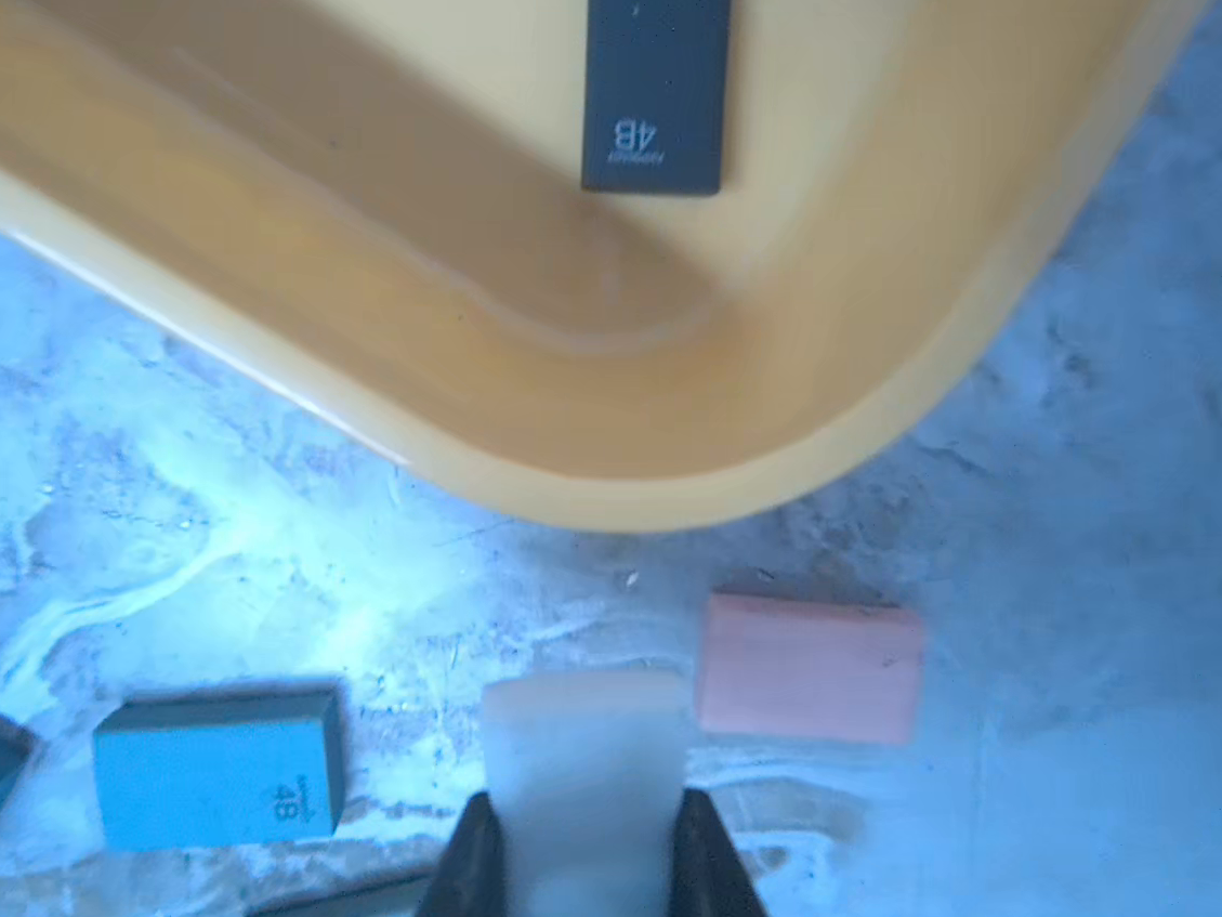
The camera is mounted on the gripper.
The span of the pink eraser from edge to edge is 2.6 cm.
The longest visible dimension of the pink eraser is 4.5 cm.
